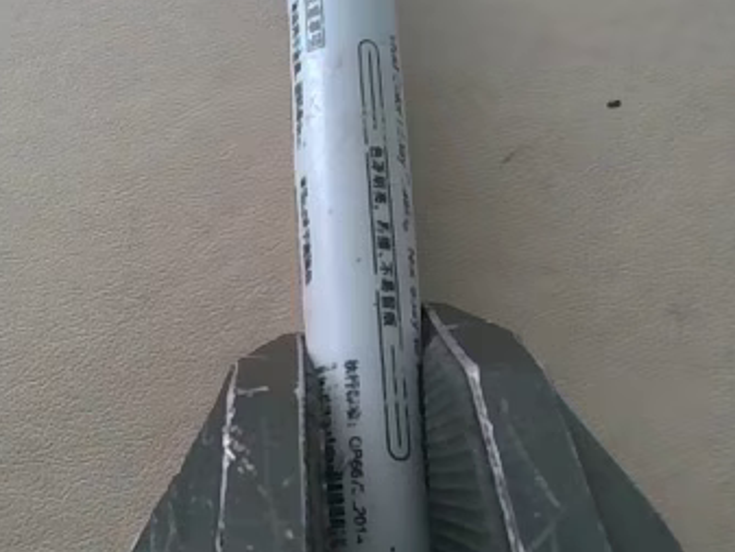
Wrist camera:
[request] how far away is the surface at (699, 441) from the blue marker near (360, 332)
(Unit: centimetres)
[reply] Approximately 4.2 centimetres.
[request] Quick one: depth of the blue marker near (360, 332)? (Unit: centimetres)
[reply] It's roughly 9.1 centimetres from the lens.
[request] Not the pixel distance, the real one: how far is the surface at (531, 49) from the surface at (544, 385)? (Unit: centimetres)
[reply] Estimated: 6.7 centimetres.
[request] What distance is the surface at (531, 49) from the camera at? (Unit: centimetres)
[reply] Roughly 12.8 centimetres.
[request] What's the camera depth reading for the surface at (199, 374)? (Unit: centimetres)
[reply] I'd estimate 10.4 centimetres.
